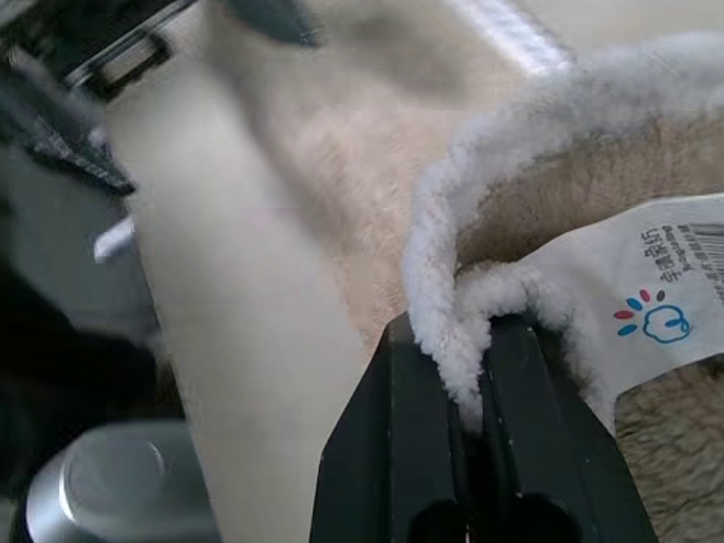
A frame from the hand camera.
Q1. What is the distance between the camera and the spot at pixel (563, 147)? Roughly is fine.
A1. 92 mm

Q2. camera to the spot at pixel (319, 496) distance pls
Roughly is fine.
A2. 61 mm

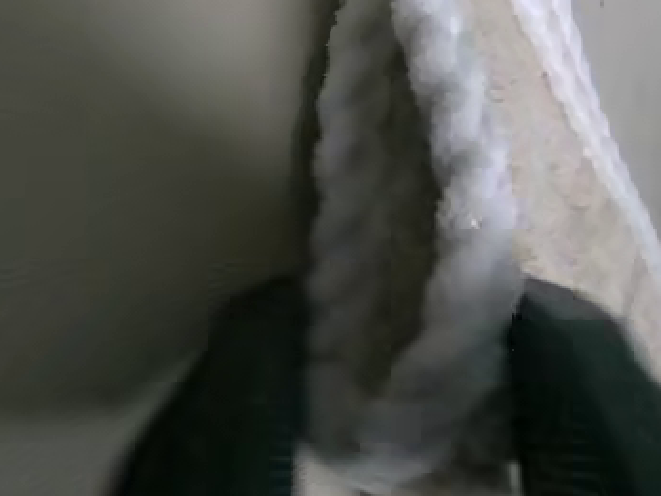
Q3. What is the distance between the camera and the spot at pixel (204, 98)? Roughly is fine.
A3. 89 mm

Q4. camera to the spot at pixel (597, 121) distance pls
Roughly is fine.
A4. 152 mm

